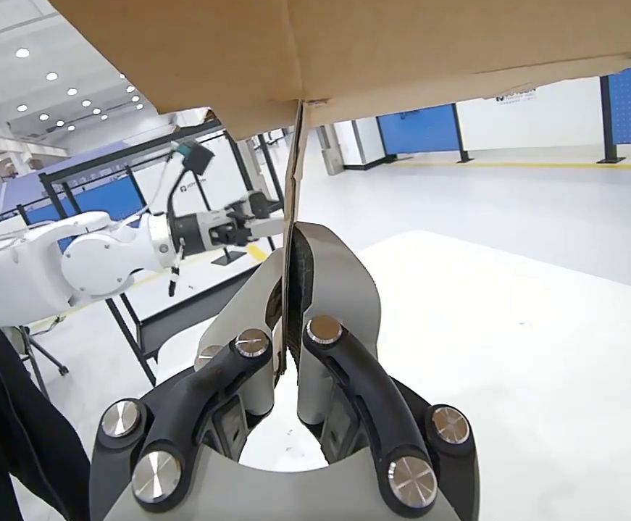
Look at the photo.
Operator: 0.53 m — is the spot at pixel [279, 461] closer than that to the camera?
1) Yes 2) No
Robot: 1)
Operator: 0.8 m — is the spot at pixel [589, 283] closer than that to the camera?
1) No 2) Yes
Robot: 2)
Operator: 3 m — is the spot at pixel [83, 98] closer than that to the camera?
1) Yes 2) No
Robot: 2)
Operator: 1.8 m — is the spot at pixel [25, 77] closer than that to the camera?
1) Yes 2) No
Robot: 2)
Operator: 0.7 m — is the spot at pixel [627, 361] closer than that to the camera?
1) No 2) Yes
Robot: 2)
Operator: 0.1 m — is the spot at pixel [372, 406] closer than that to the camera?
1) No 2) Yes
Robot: 2)
